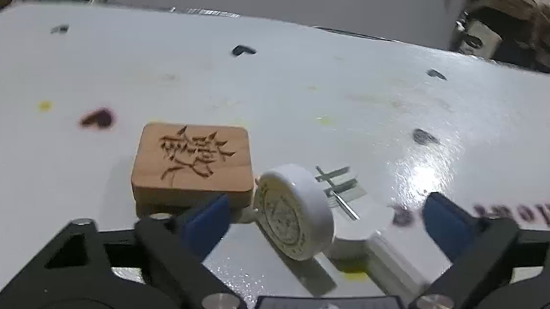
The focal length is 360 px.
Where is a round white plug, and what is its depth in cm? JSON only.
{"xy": [294, 215], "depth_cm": 17.5}
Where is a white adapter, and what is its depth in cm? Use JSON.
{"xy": [377, 249], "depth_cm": 18.7}
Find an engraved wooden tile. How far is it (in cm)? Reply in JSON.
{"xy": [193, 162], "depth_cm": 21.4}
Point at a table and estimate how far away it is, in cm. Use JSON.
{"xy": [377, 98], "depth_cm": 38.3}
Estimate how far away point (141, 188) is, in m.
0.188
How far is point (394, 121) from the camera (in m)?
0.351
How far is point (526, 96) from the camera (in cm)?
49.9
